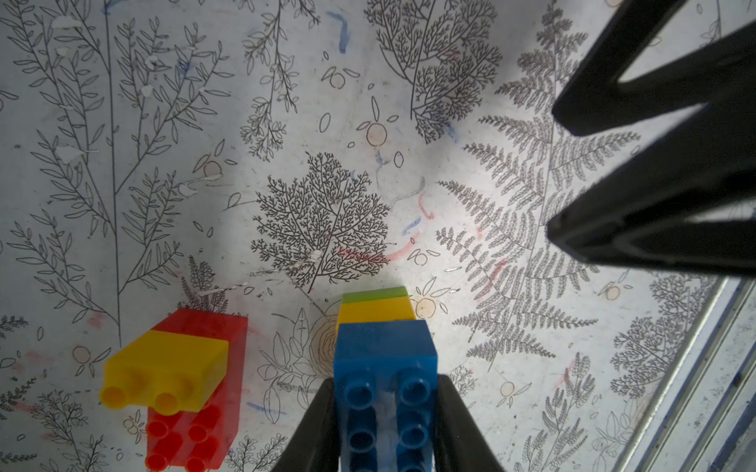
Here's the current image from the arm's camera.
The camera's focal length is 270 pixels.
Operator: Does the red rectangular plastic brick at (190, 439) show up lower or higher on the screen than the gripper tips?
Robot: Lower.
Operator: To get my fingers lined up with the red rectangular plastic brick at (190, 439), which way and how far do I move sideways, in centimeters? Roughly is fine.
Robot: Left 9 cm.
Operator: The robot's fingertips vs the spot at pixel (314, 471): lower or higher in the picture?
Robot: Higher.
